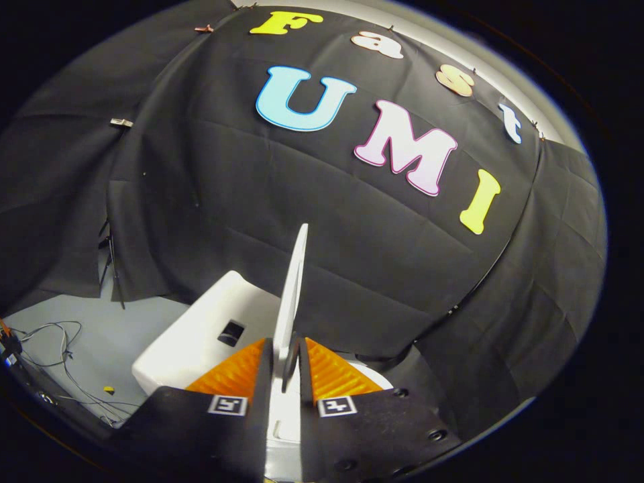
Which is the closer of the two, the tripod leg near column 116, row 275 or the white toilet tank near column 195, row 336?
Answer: white toilet tank
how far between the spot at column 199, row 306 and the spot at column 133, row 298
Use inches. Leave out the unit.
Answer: 47.6
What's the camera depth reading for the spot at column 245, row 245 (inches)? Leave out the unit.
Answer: 36.0
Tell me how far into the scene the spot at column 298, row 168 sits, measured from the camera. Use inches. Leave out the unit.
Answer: 30.9
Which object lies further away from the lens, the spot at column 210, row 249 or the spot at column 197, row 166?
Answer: spot at column 210, row 249
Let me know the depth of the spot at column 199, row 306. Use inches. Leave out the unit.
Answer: 14.5
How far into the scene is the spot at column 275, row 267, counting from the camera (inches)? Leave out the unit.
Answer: 37.6
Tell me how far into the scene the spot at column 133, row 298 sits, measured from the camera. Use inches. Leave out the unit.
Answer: 38.8
